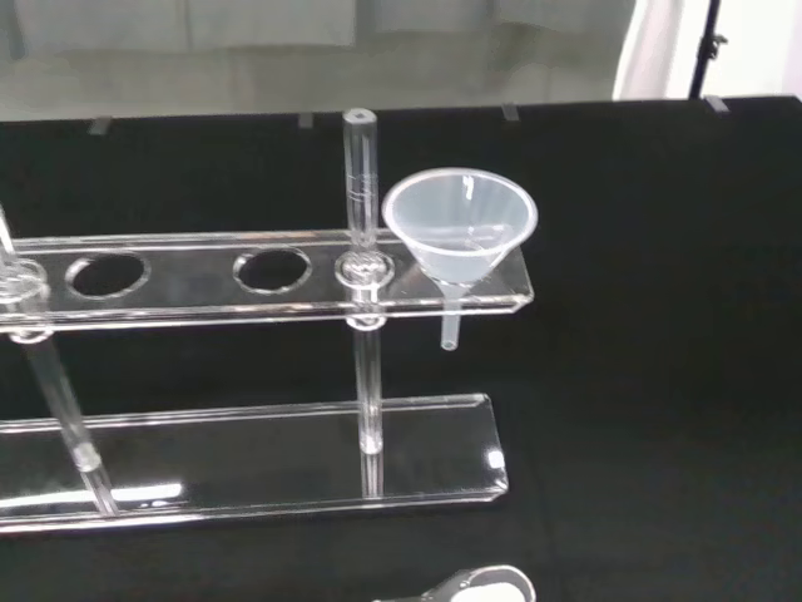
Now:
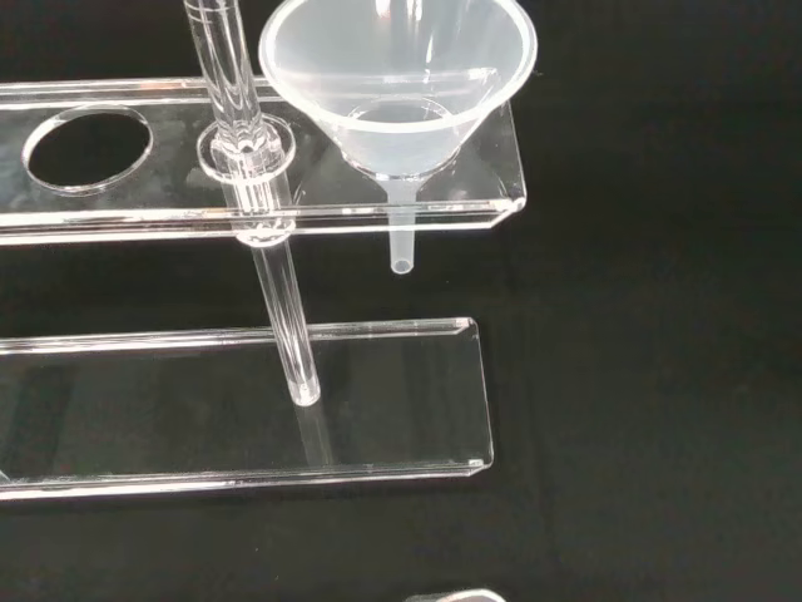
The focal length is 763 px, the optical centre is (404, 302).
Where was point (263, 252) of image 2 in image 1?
[363, 336]
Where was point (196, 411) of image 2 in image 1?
[292, 460]
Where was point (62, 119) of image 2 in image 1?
[252, 254]
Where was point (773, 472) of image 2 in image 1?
[703, 495]
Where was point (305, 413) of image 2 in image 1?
[372, 458]
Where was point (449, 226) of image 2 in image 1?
[483, 311]
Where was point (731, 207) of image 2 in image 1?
[665, 319]
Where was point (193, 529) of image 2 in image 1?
[298, 538]
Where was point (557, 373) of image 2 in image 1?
[548, 432]
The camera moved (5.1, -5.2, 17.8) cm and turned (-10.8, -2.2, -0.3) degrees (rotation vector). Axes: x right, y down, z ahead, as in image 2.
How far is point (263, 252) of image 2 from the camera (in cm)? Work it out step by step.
In image 1: (363, 336)
Lens distortion: small
With the camera's turn undone = (363, 336) rotated by (10.8, 2.2, 0.3) degrees = (392, 191)
Parallax in x = 392 - 263 = 129 px
Pixels from centre = 392 - 404 = -12 px
Depth = (focal length × move right - pixels from centre × move ahead) / parallax = (763 × 5.1 - (-12) × 17.8) / 129 = (3891.3 - (-213.6)) / 129 = 4104.9 / 129 = 31.8 cm
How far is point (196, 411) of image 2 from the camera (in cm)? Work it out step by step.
In image 1: (292, 460)
Lens distortion: small
With the camera's turn undone = (292, 460) rotated by (10.8, 2.2, 0.3) degrees = (323, 313)
Parallax in x = 323 - 196 = 127 px
Pixels from centre = 323 - 404 = -81 px
Depth = (focal length × move right - pixels from centre × move ahead) / parallax = (763 × 5.1 - (-81) × 17.8) / 127 = (3891.3 - (-1441.8)) / 127 = 5333.1 / 127 = 42.0 cm
